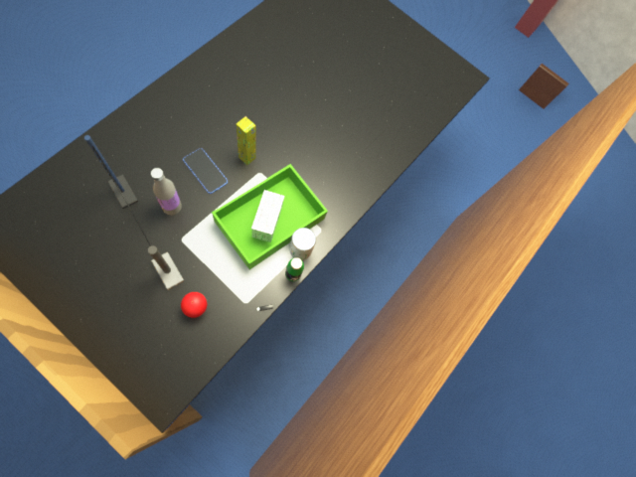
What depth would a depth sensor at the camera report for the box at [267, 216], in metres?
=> 1.36 m.
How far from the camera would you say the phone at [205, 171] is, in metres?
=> 1.47 m.
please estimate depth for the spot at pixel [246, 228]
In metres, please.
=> 1.43 m.
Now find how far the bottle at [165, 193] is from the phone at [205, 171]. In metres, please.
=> 0.22 m.
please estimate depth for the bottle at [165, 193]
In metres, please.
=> 1.28 m.
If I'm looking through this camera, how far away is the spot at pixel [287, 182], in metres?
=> 1.50 m.
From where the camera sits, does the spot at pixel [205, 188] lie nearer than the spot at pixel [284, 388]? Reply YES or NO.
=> YES.
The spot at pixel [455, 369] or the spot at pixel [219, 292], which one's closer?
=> The spot at pixel [219, 292].
